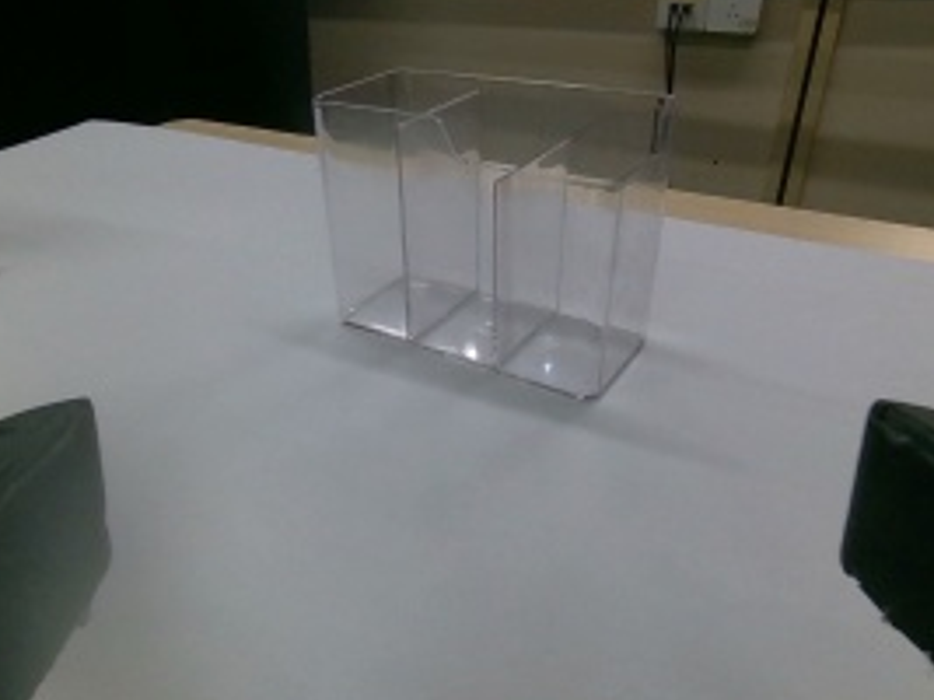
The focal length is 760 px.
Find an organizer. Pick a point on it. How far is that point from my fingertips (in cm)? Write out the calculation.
Where the fingertips would meet: pixel (465, 417), depth ≈ 11.2 cm
Organizer: pixel (494, 176), depth ≈ 26.3 cm
Forward = object depth − fingertip depth = 26.3 − 11.2 = 15.1 cm
Right of the fingertips ≈ 2.2 cm
Down from the fingertips ≈ -7.4 cm
Total distance = √(forward² + right² + down²) = √(15.1² + 2.2² + (-7.4)²) = 17.0 cm
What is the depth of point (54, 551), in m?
0.076
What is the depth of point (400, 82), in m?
0.330
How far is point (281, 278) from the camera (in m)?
0.394
